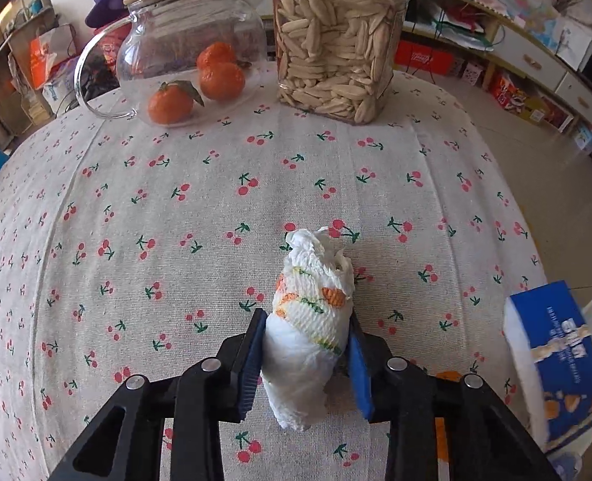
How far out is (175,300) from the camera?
0.426 feet

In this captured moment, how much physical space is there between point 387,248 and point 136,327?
15.2 centimetres

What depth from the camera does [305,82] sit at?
0.17m

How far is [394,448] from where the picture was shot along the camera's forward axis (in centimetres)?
4.4

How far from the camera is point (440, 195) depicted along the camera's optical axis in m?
0.16

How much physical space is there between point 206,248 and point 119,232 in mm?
71

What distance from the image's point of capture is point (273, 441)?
98 millimetres

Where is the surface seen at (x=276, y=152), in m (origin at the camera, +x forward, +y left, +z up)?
(0.172, 0.014, 0.061)

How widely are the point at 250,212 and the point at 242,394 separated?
105mm

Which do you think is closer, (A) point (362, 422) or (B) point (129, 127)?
(A) point (362, 422)

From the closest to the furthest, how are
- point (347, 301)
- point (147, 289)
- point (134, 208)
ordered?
point (347, 301)
point (147, 289)
point (134, 208)

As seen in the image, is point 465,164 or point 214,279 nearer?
point 214,279

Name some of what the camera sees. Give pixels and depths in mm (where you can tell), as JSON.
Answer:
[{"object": "crumpled white paper towel", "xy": [314, 294], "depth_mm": 97}, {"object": "seed jar", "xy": [335, 42], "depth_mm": 137}, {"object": "box", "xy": [561, 353]}, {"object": "cherry-print tablecloth", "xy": [162, 210], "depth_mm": 154}]

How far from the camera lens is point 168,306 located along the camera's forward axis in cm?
12.9

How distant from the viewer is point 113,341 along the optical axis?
11.8cm

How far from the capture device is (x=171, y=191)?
6.33 inches

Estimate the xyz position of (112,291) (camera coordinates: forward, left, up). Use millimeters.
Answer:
(132, 117, -30)

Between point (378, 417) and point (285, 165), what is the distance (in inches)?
5.93
